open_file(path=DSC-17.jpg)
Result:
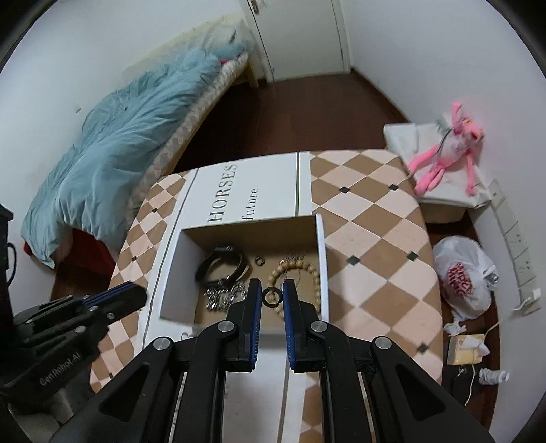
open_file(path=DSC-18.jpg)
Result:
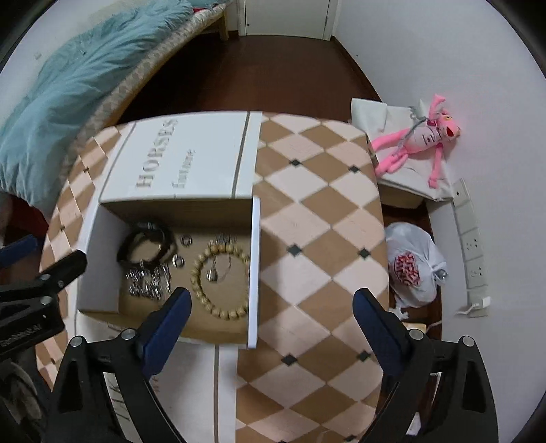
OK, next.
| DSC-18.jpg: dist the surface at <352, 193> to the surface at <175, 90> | 136 cm |
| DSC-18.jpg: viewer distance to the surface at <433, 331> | 54 cm |
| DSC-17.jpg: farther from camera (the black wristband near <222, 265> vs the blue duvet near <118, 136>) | the blue duvet |
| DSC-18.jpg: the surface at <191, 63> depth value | 117 cm |
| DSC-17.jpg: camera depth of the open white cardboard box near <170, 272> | 23 cm |
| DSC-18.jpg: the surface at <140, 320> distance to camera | 19 cm |
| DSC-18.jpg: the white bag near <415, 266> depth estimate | 48 cm |
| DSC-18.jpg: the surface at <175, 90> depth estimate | 102 cm |
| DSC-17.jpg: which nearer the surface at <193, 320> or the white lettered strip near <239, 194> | the surface at <193, 320> |
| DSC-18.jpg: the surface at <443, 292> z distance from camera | 55 cm |
